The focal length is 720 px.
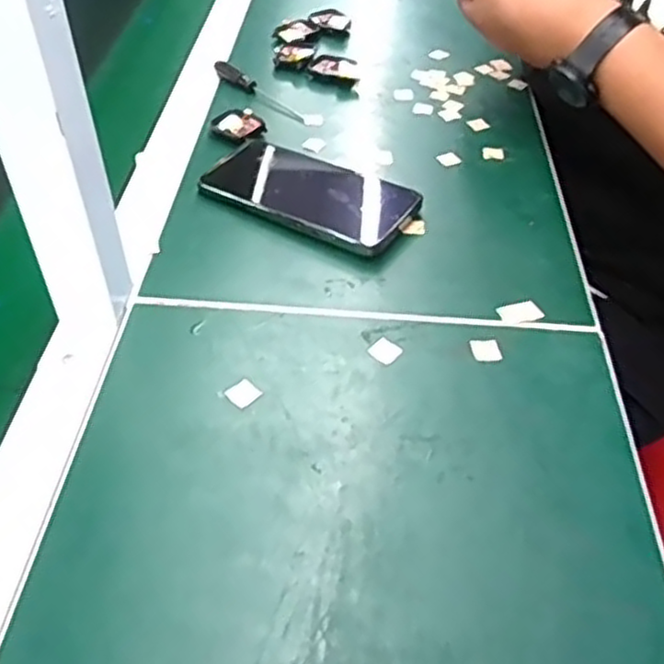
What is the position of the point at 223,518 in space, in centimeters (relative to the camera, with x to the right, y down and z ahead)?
(-5.7, 9.4, 37.1)

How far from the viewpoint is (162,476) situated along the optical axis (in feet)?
1.271

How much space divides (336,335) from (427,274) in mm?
86

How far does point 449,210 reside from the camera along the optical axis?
555 millimetres

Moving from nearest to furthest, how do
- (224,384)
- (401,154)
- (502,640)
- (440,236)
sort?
(502,640)
(224,384)
(440,236)
(401,154)

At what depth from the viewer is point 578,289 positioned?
1.612 feet

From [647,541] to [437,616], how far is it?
0.111m

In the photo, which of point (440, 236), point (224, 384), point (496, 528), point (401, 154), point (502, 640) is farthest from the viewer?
point (401, 154)

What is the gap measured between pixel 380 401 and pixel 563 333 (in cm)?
12.6

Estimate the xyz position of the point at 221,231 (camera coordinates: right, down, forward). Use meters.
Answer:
(-0.084, -0.076, 0.524)

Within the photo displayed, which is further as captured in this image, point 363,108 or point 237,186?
point 363,108

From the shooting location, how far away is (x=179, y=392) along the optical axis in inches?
16.80

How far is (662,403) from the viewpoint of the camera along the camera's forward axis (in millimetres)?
714

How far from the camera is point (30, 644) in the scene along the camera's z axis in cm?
32.4

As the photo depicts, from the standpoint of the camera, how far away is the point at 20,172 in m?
0.373

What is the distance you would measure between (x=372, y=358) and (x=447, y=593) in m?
0.145

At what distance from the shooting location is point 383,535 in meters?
0.368

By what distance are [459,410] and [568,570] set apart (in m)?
0.099

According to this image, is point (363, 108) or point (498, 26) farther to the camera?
point (363, 108)

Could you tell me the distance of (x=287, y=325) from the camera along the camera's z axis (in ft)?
1.519

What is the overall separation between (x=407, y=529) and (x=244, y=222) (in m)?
0.261

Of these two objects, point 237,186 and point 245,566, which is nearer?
point 245,566

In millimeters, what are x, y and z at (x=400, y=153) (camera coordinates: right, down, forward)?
(56, -153, 610)
